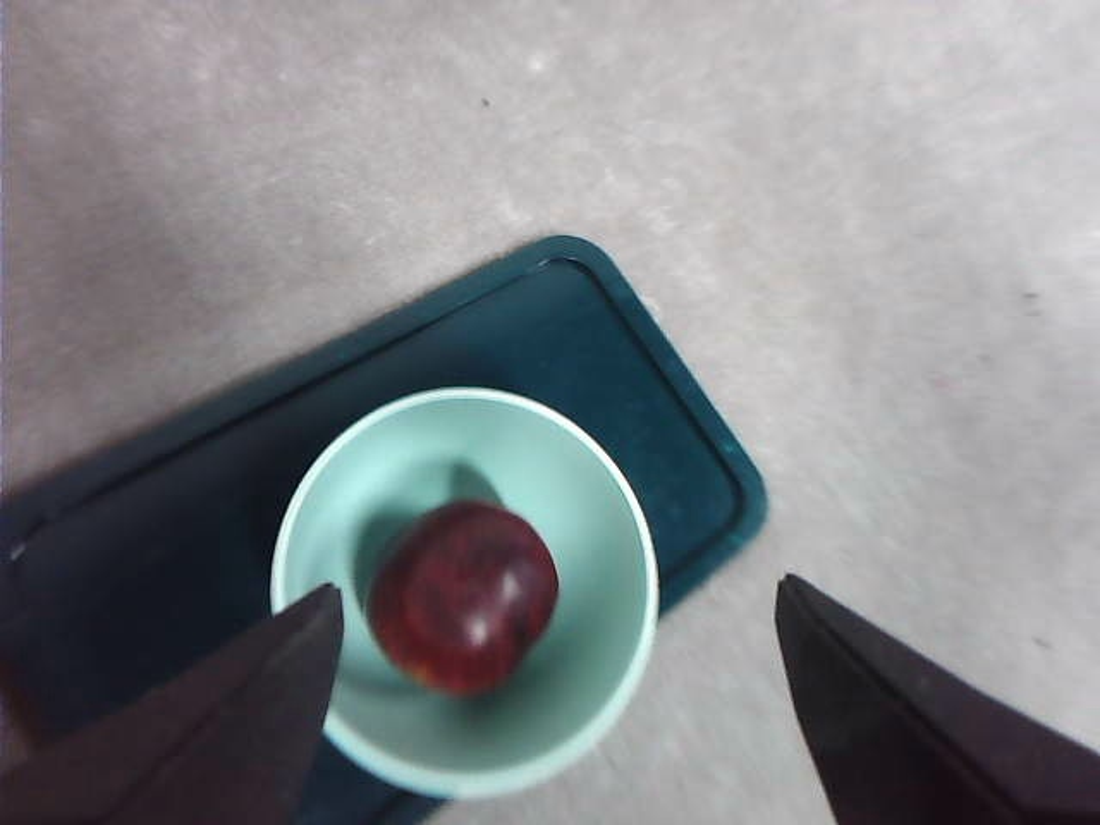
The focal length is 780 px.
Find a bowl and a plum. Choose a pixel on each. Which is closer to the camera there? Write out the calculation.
Bowl: pixel (626, 516), depth ~ 27.3 cm
Plum: pixel (466, 597), depth ~ 24.3 cm
Comparison: 24.3 < 27.3
Closer to the camera: plum
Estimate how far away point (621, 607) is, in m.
0.27
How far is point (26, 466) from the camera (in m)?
0.27
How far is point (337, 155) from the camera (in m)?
0.34
